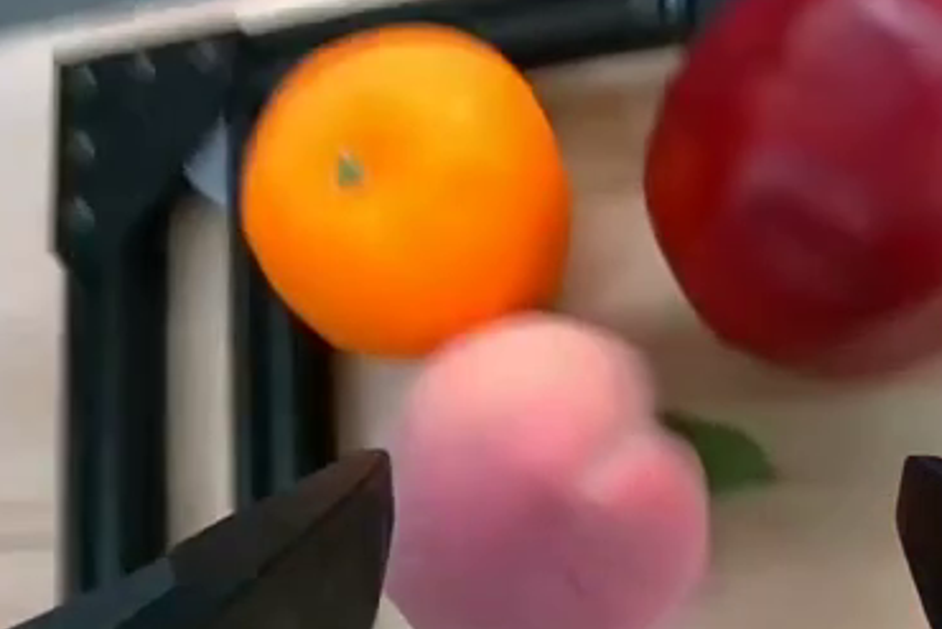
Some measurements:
Would shifting the red fruit at (864,156) to the right, in the camera's view, reduce its clearance from the peach?
Options: yes | no
no
After a vertical flip of this frame, where would the red fruit at (864,156) appear: left or right?
Options: left | right
right
